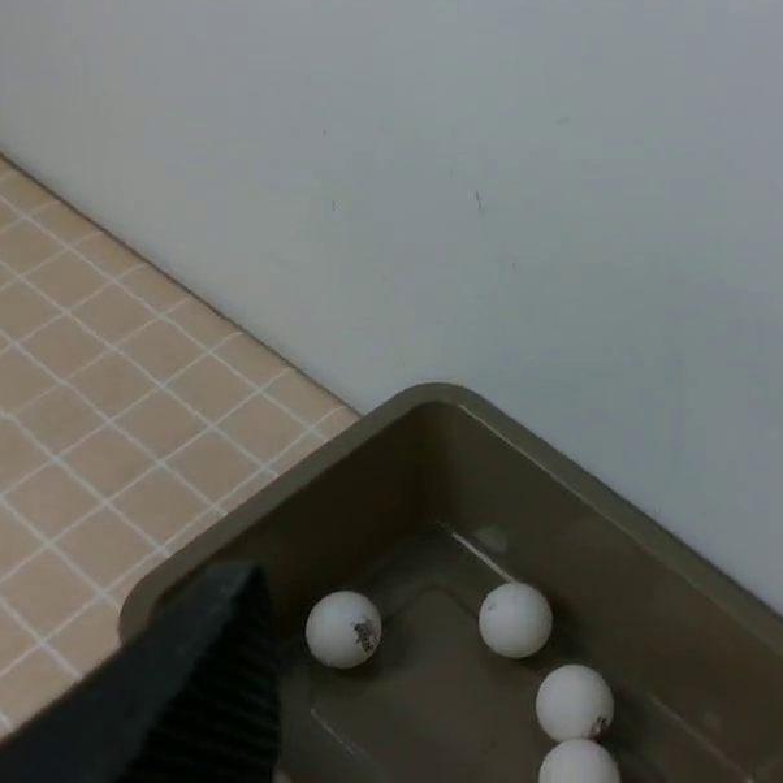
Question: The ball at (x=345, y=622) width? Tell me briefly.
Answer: Maybe 1.6 in.

